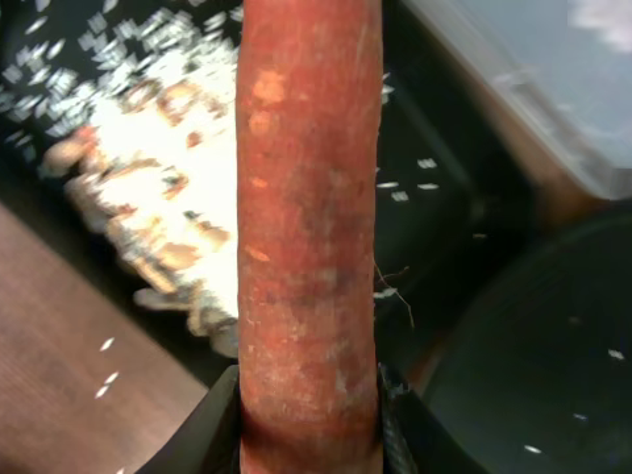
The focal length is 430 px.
Prompt: What's the range from the camera to the point at column 127, row 207?
(1) 0.661 meters
(2) 0.211 meters
(3) 0.373 meters
(4) 0.119 meters
Response: 2

Prompt: Tell me how far it is between the point at column 295, row 204 and the point at column 270, row 452.
(1) 0.043 meters
(2) 0.030 meters
Response: 1

Prompt: In this image, which is closer: the point at column 519, row 278 or the point at column 295, row 204?
(1) the point at column 295, row 204
(2) the point at column 519, row 278
Response: 1

Prompt: Identify the one closer to the camera: the point at column 111, row 400 or the point at column 620, row 190.
(1) the point at column 111, row 400
(2) the point at column 620, row 190
Response: 1

Prompt: How much distance lies between the point at column 519, row 69 and the point at column 519, row 278, point to point?
(1) 0.126 meters
(2) 0.517 meters
(3) 0.255 meters
Response: 1

Prompt: The point at column 127, row 207 from the point at column 111, row 400, distance?
(1) 0.103 meters
(2) 0.215 meters
(3) 0.450 meters
(4) 0.940 meters
Response: 1

